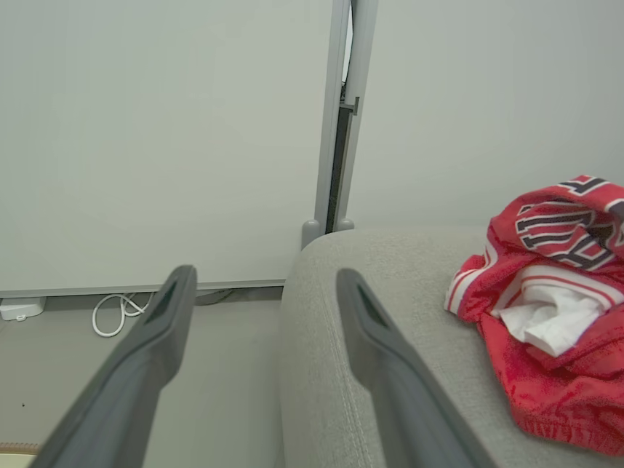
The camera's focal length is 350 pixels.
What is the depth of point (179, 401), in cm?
67.1
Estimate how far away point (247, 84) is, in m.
0.65
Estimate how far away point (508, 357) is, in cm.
25.8
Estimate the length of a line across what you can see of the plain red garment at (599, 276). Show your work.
Actual size: about 17.0 cm
Opposite edges: (585, 446), (608, 183)
Apparent size = sqrt((608 - 585)^2 + (446 - 183)^2) = 264 px
